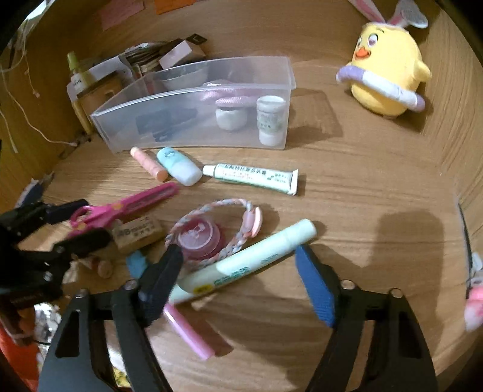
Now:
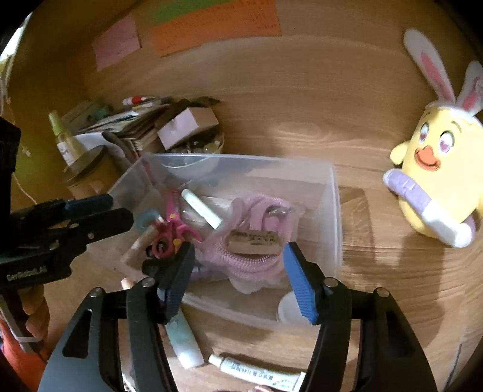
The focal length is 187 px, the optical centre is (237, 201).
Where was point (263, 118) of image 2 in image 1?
[239, 49]
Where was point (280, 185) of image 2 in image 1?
[253, 77]
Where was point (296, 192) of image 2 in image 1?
[265, 81]
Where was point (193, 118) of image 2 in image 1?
[188, 45]
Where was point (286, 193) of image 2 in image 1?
[258, 83]
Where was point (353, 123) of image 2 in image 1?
[308, 48]
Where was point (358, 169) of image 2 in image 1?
[319, 83]
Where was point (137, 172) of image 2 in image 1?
[143, 83]
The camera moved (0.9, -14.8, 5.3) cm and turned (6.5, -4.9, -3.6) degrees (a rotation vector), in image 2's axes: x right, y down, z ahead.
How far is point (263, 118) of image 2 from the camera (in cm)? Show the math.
Same point in image 1: (239, 49)
Lens distortion: too large to triangulate
Depth: about 27.1 cm
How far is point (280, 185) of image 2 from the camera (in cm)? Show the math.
Same point in image 1: (253, 77)
Lens distortion: too large to triangulate
Depth: about 21.4 cm
